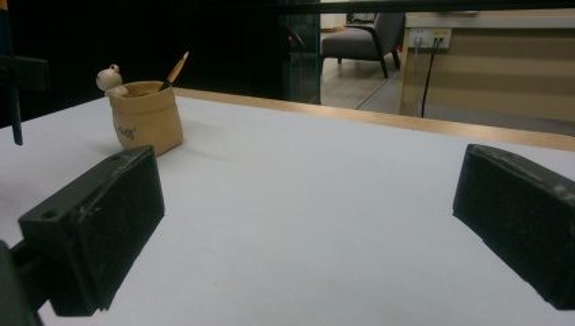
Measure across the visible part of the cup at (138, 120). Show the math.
Actual size: about 7.9 cm
Edge pixels: (114, 126), (177, 111)
Size in pixels = sqrt((177 - 114)^2 + (126 - 111)^2) = 65 px
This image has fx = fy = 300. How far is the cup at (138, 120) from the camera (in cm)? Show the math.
Depth = focal length * actual size / size in pixels = 300 * 7.9 / 65 = 36.5 cm
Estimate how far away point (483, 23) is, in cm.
121.3
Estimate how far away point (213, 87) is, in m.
1.60
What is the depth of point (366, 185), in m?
0.29
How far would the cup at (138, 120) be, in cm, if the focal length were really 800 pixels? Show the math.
Depth = focal length * actual size / size in pixels = 800 * 7.9 / 65 = 97.2 cm
